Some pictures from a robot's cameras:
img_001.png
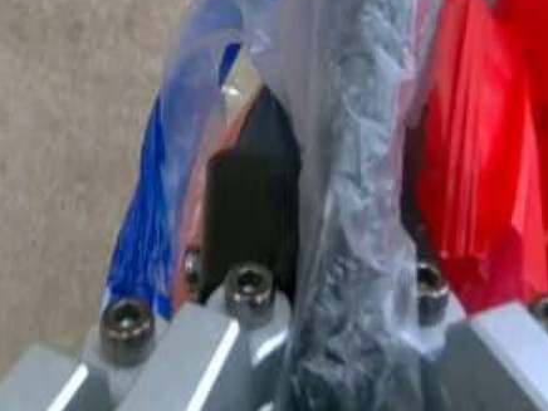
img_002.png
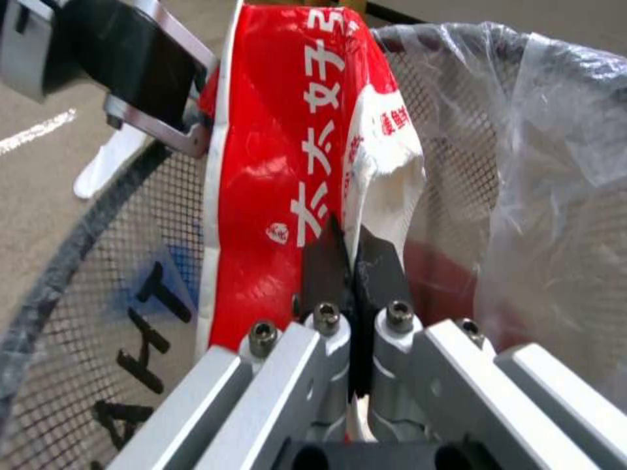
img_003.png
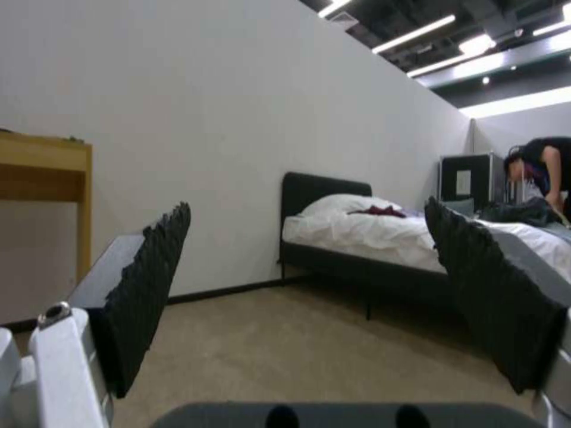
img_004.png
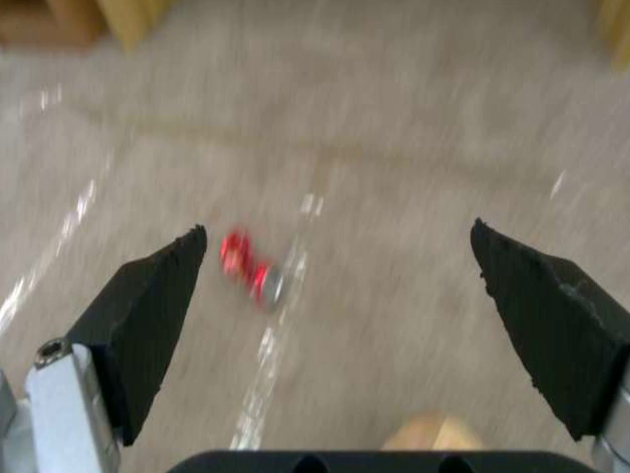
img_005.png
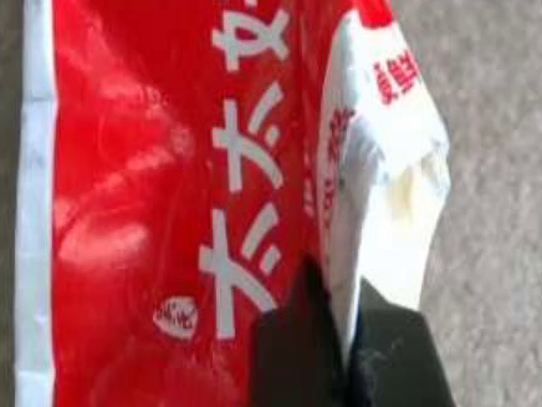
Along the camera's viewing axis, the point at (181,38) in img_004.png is 37 inches out.
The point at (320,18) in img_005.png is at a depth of 5 inches.
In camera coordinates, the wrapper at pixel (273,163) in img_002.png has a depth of 6 inches.
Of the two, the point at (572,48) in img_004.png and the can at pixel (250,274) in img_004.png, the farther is the point at (572,48) in img_004.png.
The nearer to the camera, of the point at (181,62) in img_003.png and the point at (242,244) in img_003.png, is the point at (181,62) in img_003.png.
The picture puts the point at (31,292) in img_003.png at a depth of 65 inches.
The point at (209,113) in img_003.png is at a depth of 90 inches.
